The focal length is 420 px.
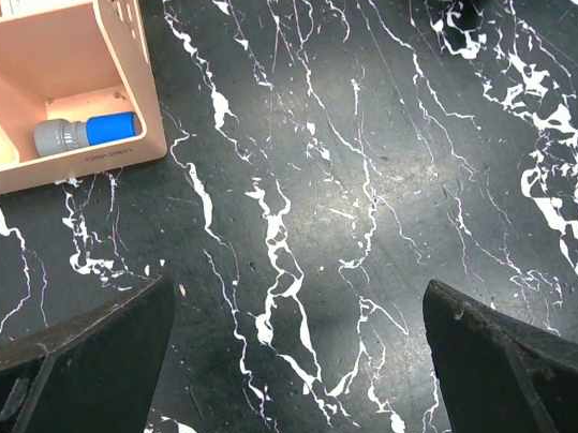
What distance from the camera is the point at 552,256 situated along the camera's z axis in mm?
288

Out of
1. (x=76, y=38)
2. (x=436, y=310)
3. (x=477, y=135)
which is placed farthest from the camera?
(x=477, y=135)

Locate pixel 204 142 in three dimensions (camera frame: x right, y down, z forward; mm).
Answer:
(-61, -54, 310)

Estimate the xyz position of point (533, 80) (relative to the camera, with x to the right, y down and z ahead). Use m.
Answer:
(0.181, -0.100, 0.307)

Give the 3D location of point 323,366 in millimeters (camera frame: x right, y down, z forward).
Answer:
(24, 102, 283)

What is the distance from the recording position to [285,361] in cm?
28.4

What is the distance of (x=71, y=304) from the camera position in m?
0.296

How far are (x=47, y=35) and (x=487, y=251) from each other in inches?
12.22

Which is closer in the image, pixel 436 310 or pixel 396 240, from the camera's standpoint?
pixel 436 310

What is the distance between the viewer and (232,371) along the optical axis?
285 mm

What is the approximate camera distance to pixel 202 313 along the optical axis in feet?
0.955

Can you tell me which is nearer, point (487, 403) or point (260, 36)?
point (487, 403)

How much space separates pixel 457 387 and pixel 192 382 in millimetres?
216

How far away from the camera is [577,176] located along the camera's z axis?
0.969 feet

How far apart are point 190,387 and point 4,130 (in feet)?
0.658

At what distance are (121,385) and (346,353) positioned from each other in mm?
202

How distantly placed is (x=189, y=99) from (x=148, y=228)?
0.100 m

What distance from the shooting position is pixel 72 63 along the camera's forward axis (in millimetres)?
281

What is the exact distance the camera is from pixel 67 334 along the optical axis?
92 mm

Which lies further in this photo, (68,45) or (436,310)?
(68,45)

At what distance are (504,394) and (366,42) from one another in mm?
286

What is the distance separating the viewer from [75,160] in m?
0.281

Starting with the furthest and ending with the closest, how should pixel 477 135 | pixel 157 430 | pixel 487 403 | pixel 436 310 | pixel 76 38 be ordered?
pixel 477 135 → pixel 157 430 → pixel 76 38 → pixel 436 310 → pixel 487 403
